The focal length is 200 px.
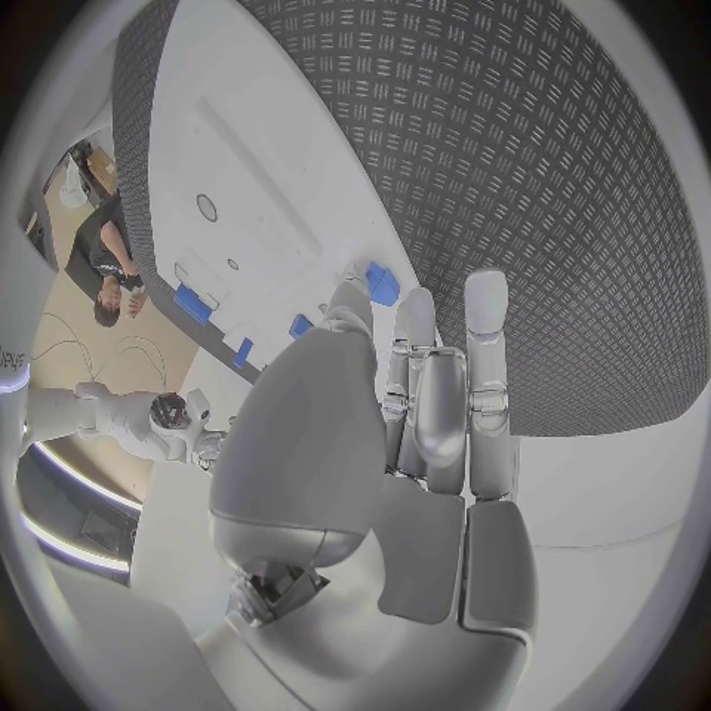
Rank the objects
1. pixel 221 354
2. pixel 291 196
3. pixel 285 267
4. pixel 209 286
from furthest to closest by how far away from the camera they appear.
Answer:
pixel 221 354 → pixel 209 286 → pixel 285 267 → pixel 291 196

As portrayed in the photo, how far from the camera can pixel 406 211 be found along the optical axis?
101 millimetres

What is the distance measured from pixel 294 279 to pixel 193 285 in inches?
6.13

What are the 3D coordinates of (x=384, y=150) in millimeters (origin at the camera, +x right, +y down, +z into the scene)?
(12, -83, 79)

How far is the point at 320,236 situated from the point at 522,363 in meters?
0.19

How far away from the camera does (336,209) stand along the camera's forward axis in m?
0.11

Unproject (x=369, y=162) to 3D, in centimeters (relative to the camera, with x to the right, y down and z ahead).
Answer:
(0.5, -8.2, 8.6)

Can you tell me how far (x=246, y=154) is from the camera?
0.09 m

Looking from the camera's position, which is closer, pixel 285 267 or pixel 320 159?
pixel 320 159

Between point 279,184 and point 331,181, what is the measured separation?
3.6 cm

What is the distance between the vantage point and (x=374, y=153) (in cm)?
8.2

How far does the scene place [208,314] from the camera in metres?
0.25

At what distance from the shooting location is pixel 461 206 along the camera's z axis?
87 millimetres

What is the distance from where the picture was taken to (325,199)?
0.10 meters

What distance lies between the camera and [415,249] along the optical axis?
11.8 cm

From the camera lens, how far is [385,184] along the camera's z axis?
9.3cm

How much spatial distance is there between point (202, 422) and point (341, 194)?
1.265 feet

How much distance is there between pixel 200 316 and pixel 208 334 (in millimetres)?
225

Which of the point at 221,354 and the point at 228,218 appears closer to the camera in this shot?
the point at 228,218

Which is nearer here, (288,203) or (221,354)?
(288,203)

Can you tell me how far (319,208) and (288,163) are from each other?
2.9 centimetres

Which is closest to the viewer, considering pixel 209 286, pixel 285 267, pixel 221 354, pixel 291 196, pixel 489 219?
pixel 489 219

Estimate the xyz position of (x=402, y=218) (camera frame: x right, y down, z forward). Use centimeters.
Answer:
(2.5, -6.5, 10.5)
